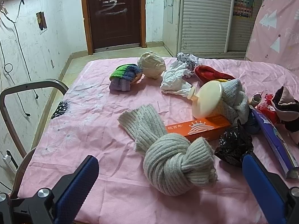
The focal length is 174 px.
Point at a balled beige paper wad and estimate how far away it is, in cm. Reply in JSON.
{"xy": [152, 63], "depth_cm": 32.7}
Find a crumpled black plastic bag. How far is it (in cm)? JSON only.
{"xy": [235, 145], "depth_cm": 17.9}
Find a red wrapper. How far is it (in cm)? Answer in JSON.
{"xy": [267, 107], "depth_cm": 25.3}
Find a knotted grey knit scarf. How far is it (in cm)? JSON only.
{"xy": [174, 164], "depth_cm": 14.6}
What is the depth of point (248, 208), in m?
0.149
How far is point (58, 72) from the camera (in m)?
1.733
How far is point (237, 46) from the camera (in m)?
2.376
